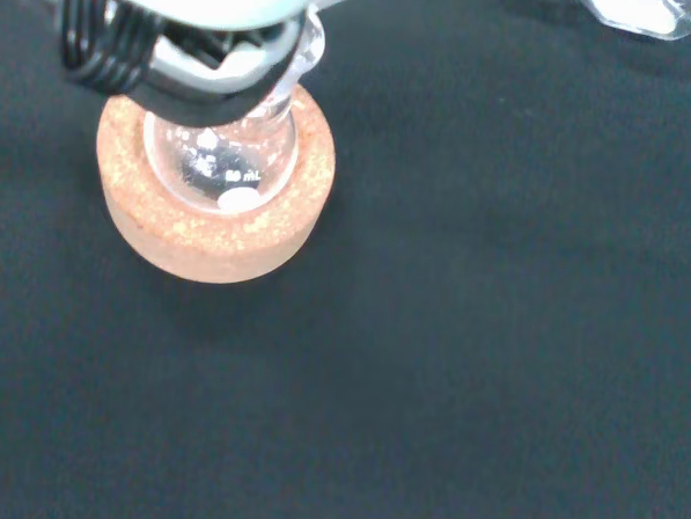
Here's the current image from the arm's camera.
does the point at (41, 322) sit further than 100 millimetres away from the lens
yes
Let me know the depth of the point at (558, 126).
approximately 31.2 centimetres
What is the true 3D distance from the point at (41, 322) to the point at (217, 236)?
approximately 6.4 centimetres
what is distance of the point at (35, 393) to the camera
approximately 22.4 centimetres
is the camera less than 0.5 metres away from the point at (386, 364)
yes
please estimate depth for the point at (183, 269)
approximately 24.1 centimetres
